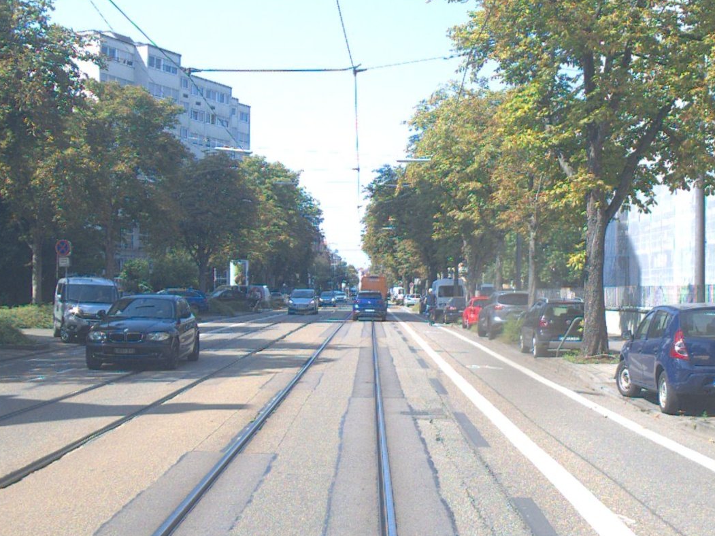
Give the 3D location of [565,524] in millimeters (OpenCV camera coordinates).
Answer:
(1419, 1669, 7430)

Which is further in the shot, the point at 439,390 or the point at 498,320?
the point at 498,320

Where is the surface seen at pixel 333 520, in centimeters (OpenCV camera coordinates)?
(-16, 166, 754)

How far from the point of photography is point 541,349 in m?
28.3

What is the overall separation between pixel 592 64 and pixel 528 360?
7.77 meters

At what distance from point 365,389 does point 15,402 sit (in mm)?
5466

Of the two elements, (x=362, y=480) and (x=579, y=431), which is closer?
(x=362, y=480)

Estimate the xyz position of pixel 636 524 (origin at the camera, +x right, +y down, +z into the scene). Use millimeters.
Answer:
(1958, 1714, 7623)

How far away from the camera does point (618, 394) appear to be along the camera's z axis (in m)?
18.8

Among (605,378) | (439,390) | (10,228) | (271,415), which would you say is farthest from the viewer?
(10,228)

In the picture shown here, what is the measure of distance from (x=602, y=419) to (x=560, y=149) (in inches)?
477

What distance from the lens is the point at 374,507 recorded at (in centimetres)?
804

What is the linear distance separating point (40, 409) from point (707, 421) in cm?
867

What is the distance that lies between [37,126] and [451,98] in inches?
1281

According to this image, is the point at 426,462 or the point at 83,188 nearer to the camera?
the point at 426,462

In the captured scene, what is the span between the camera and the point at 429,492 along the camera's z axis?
873 centimetres

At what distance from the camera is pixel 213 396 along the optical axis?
1654cm

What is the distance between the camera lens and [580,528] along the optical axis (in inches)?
288

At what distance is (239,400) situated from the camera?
15.9 meters

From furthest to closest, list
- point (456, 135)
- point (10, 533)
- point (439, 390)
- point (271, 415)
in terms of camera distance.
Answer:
point (456, 135), point (439, 390), point (271, 415), point (10, 533)

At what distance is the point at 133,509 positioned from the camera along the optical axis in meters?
7.92

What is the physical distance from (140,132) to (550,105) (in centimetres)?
2876

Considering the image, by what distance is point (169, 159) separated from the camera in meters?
54.6
